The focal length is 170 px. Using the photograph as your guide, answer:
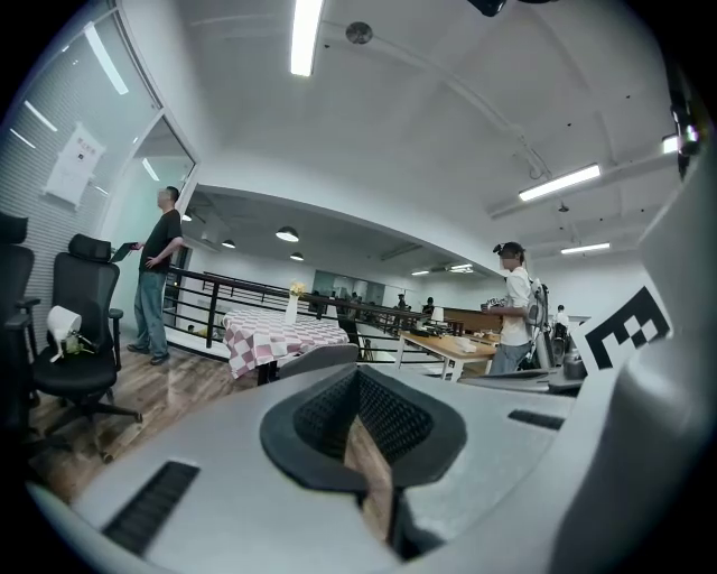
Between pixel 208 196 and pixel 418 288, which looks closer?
pixel 208 196

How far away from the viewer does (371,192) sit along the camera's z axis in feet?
7.554

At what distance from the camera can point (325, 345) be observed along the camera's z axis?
732 millimetres

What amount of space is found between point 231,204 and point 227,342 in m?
4.870

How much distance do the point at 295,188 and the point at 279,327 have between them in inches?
71.27

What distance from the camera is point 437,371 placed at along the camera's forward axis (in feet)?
8.130

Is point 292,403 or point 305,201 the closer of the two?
point 292,403

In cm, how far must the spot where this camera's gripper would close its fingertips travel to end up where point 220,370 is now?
221.0

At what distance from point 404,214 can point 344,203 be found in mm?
955

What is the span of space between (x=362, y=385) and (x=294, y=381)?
0.043 metres

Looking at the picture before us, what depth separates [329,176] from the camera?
6.999 feet

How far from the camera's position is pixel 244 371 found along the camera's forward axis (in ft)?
2.772

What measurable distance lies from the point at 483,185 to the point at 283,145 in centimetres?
371.0

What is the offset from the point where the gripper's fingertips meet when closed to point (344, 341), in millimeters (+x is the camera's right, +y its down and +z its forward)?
(-104, 387, 1141)

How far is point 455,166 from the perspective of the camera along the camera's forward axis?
2561 mm

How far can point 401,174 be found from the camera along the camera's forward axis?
247.5 centimetres

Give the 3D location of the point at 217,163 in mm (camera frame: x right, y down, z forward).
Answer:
(-1957, -1703, 1661)

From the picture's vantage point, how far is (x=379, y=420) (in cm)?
8.0

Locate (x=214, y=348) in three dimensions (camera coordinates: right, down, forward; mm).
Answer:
(-1867, 844, 1748)

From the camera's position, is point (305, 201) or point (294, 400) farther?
point (305, 201)

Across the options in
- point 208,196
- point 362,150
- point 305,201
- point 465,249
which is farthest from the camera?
point 208,196

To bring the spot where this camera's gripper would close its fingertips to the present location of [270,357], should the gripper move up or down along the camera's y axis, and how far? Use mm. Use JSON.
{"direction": "down", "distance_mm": 356}

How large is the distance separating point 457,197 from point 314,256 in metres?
4.658

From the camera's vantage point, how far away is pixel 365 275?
6086mm

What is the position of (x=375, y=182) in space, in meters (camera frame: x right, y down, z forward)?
(0.286, -1.548, 2.333)

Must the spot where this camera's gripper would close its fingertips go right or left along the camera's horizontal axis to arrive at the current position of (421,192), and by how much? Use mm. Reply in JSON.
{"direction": "right", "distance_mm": 1101}

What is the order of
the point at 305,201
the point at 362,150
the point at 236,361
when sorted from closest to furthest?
the point at 236,361
the point at 305,201
the point at 362,150
